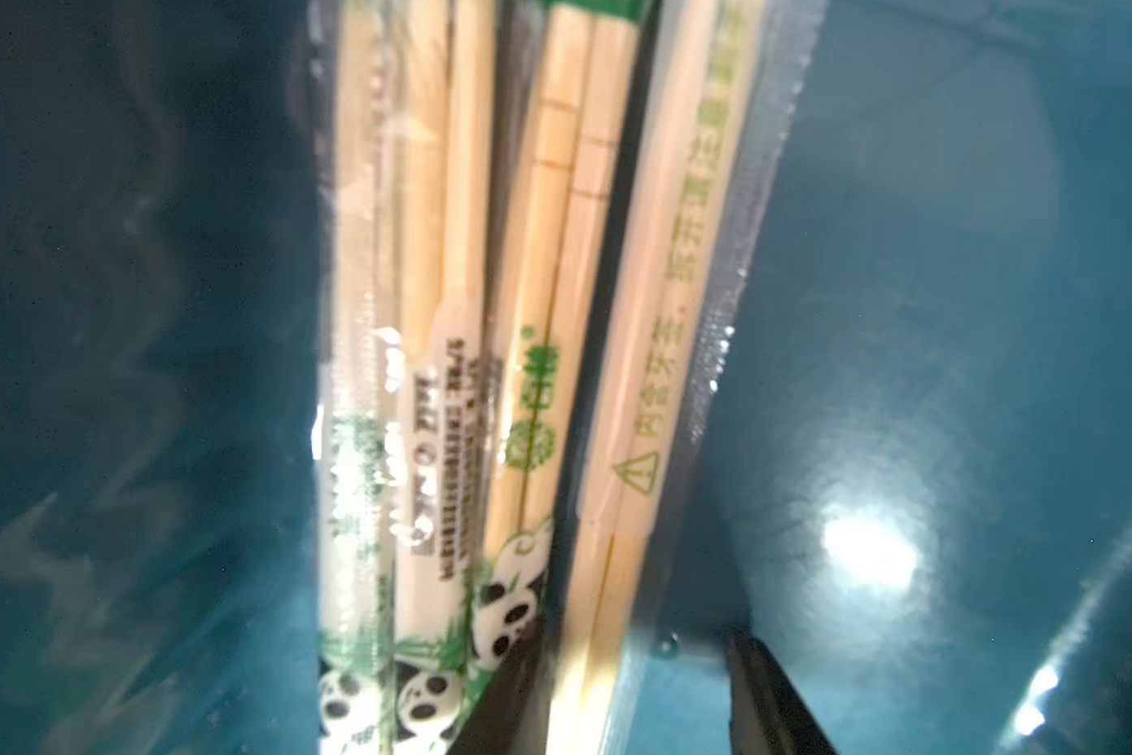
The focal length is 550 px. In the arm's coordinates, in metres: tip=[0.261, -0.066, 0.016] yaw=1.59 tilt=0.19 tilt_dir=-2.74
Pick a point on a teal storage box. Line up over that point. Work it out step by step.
Teal storage box: at (1033, 305)
Spot straight below the gripper: (634, 651)
Gap right in the picture: about 0.055 m
Gap up in the picture: about 0.061 m
Picture right, in the arm's axes = (cos(yaw), sin(yaw)) = (cos(1.59), sin(1.59)) = (-0.019, 1.000)
Picture up, in the arm's axes = (-sin(yaw), cos(yaw)) = (-1.000, -0.019)
Move = gap right * picture right + gap up * picture up = 0.055 * (-0.019, 1.000) + 0.061 * (-1.000, -0.019) = (-0.062, 0.054) m
Target = tip + move = (0.261, -0.066) + (-0.062, 0.054) = (0.199, -0.012) m
Distance to move = sqrt((-0.062)^2 + 0.054^2) = 0.082 m
Lined up to begin with (within 0.02 m)? 0.082 >= 0.02, so no
